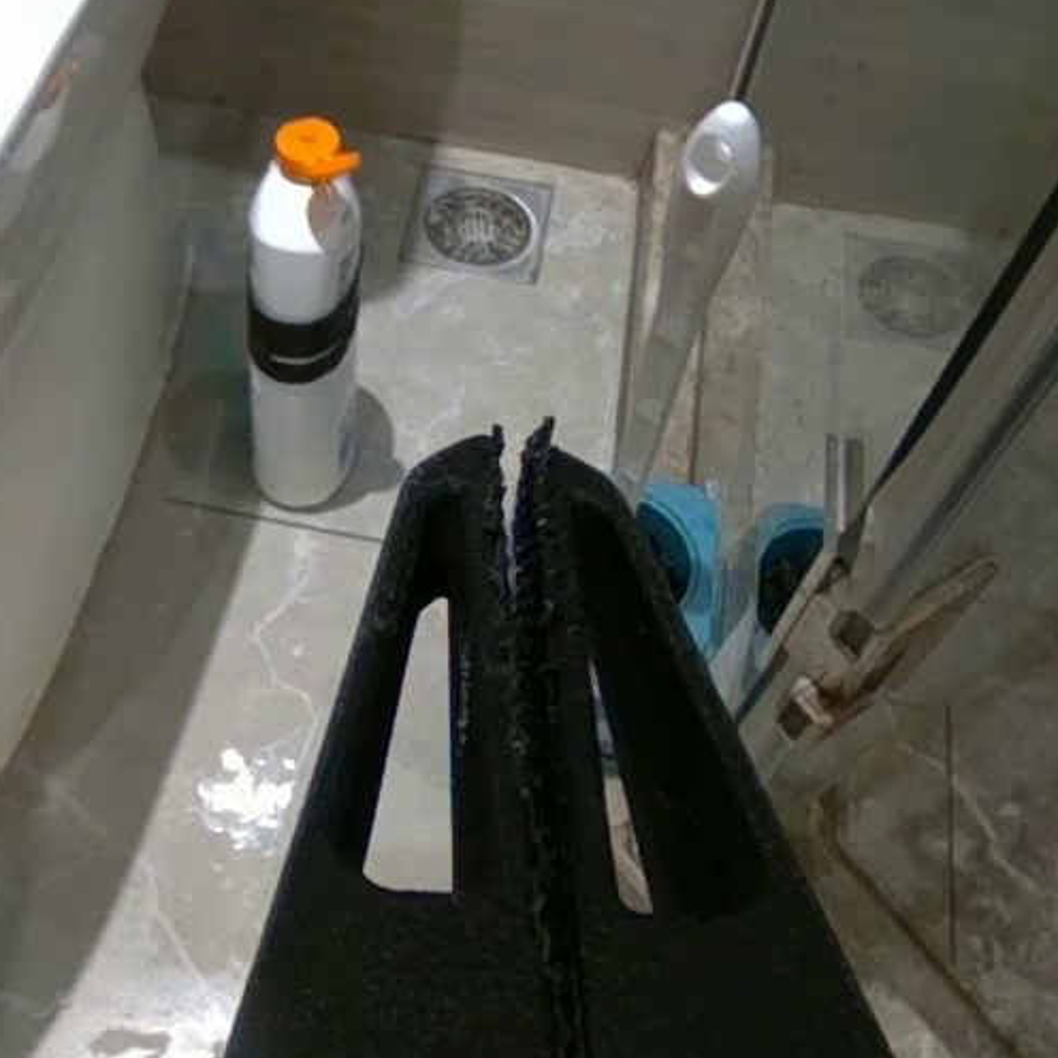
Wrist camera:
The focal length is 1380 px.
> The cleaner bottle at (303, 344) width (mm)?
Around 61 millimeters.
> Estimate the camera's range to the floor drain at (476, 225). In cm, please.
Around 101.3 centimeters.
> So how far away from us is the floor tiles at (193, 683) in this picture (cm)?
Around 80.5 centimeters.
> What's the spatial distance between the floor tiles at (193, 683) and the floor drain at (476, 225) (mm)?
Around 422 millimeters.
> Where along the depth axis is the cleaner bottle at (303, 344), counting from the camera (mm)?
Around 735 millimeters.
